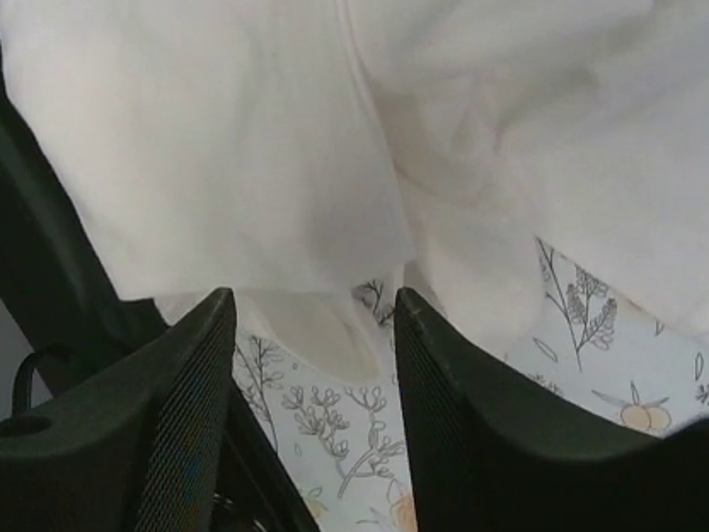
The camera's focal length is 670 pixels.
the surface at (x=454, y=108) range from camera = 177 millimetres
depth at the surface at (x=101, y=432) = 71 millimetres
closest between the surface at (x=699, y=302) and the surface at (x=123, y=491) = The surface at (x=123, y=491)
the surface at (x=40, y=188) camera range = 292 millimetres
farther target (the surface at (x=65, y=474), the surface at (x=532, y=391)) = The surface at (x=532, y=391)
